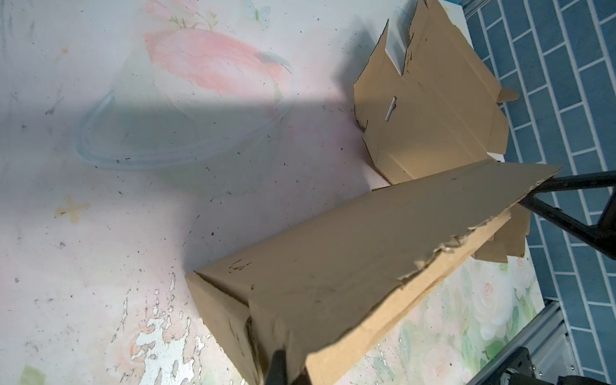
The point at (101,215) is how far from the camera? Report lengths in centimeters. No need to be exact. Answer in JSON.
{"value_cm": 22}

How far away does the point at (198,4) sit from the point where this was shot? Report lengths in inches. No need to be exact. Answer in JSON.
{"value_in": 13}

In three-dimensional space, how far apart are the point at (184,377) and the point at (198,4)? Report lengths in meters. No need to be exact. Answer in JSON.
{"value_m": 0.40}

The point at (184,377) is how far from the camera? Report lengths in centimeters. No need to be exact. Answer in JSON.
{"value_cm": 22}

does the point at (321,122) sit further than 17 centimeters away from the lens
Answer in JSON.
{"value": true}

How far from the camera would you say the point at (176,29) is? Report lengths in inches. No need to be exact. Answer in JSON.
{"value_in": 12}

